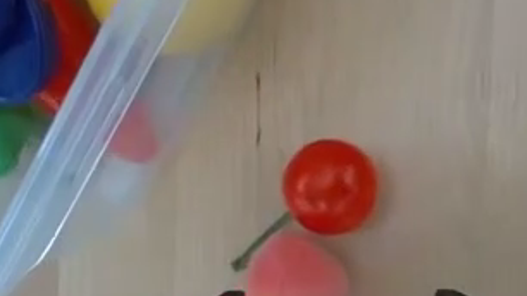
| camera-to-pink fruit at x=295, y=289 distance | 14 centimeters |
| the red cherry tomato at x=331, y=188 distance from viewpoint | 14 centimeters |
